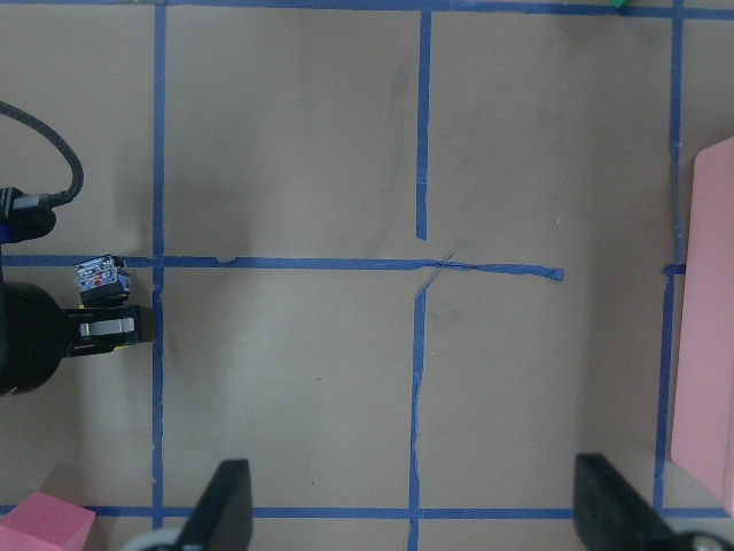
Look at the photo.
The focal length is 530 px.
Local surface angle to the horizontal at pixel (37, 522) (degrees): 88°
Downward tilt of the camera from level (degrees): 87°
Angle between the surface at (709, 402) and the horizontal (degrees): 87°
